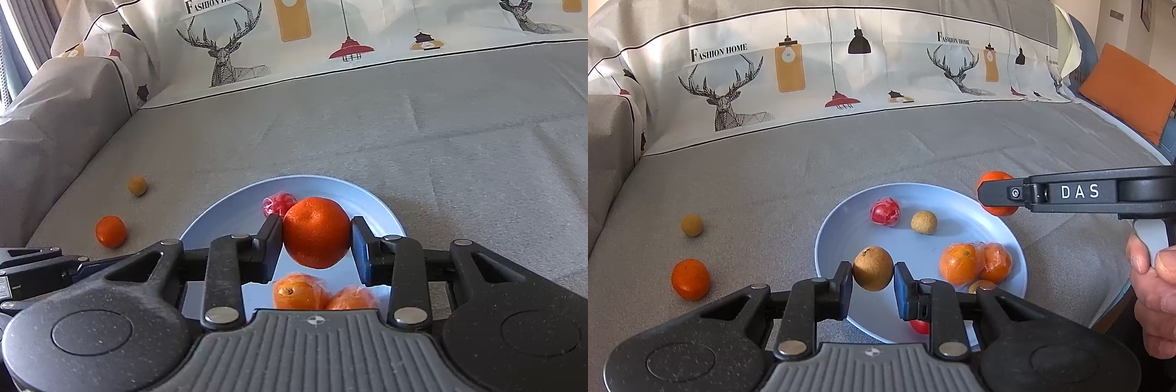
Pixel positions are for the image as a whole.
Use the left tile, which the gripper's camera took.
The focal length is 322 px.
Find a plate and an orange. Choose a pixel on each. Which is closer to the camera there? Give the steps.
Plate: pixel (376, 203), depth: about 25.1 cm
Orange: pixel (317, 232), depth: about 12.4 cm
Depths: 12.4 < 25.1
Closer: orange
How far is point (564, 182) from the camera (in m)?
0.237
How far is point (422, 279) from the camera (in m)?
0.071
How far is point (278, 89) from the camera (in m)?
0.512
